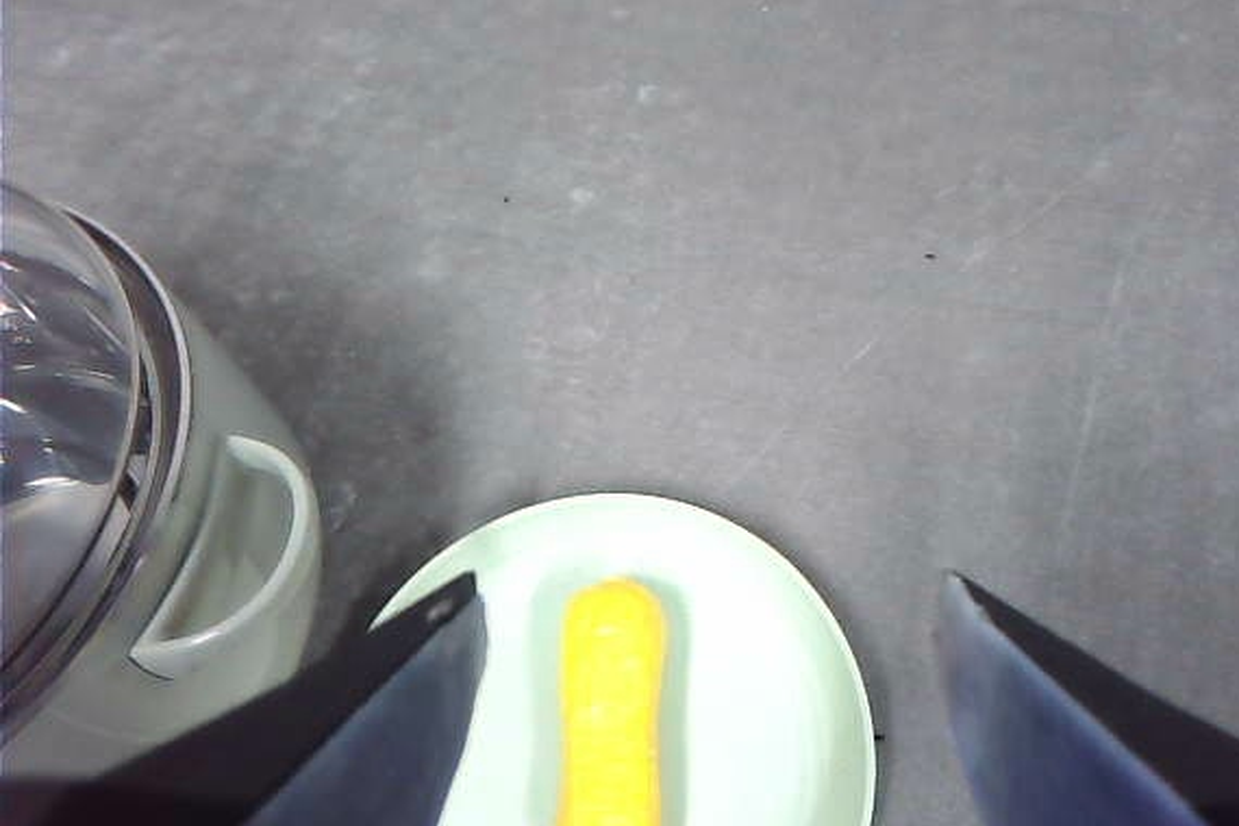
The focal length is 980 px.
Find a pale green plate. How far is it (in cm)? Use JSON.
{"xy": [794, 692], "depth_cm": 38.0}
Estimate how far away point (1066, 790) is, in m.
0.095
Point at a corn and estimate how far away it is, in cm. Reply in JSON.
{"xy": [614, 748], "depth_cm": 33.8}
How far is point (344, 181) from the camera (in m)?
0.526
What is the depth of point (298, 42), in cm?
58.4
